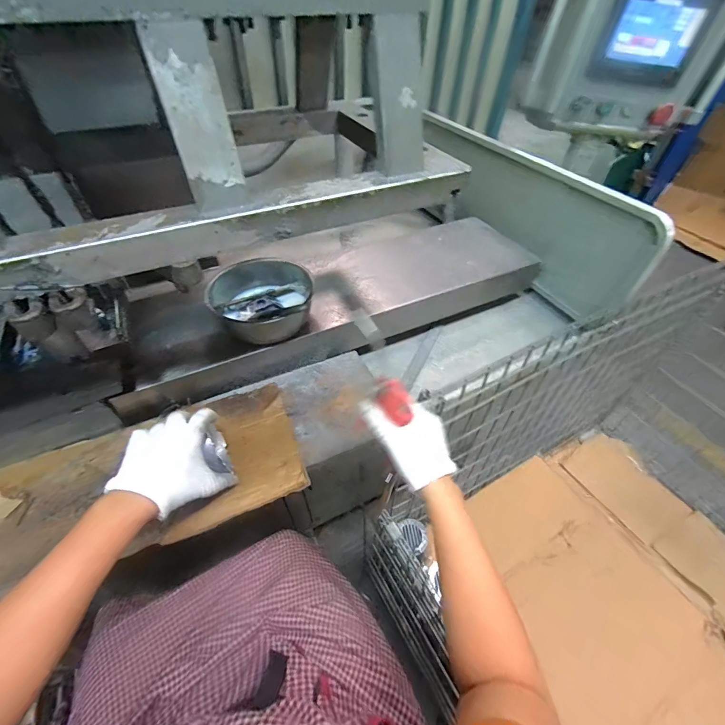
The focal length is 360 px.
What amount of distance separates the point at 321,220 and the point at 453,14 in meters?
0.374

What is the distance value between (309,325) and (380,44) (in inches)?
16.27

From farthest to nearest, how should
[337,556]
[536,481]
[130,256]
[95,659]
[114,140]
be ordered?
[337,556]
[536,481]
[114,140]
[95,659]
[130,256]

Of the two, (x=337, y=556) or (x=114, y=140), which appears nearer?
(x=114, y=140)

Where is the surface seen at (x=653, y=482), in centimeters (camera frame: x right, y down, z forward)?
(97.1, 39.9, 118.7)

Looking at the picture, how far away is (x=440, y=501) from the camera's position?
39.9cm

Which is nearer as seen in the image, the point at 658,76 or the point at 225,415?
the point at 225,415

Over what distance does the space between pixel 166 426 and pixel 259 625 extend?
320mm

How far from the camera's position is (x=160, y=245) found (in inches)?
14.72

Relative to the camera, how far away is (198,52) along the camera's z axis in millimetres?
333

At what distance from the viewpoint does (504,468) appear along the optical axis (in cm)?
108.1

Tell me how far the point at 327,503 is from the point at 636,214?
1.009m

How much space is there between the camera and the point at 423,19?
44.7 centimetres

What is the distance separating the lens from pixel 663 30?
2.117ft

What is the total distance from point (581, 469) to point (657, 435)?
28.9 centimetres

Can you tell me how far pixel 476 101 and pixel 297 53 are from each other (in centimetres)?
31.3

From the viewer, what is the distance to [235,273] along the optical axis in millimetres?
674

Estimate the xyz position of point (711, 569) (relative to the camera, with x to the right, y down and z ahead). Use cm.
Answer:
(102.8, 60.8, 104.8)

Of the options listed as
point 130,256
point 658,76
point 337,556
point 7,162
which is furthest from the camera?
point 337,556

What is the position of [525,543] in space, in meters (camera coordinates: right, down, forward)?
(0.467, 0.516, 1.018)

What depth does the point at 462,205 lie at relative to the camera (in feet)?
3.513

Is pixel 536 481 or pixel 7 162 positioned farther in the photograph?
pixel 536 481

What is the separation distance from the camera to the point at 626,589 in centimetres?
85.3
